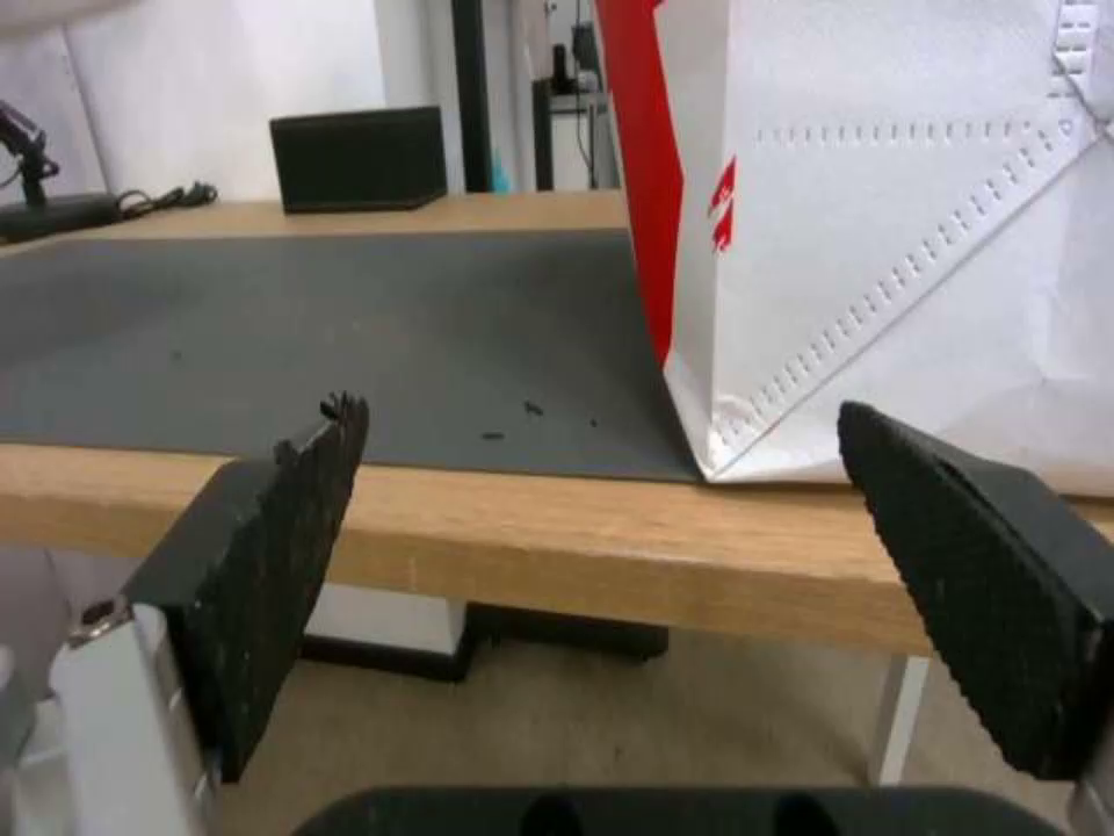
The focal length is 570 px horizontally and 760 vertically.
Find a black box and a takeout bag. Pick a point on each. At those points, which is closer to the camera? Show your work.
Black box: pixel (361, 160), depth ≈ 76.3 cm
Takeout bag: pixel (868, 184), depth ≈ 19.9 cm
Depths: 19.9 < 76.3
Closer: takeout bag
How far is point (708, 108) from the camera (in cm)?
20.6
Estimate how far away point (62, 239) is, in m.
0.752
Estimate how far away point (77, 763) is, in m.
0.061
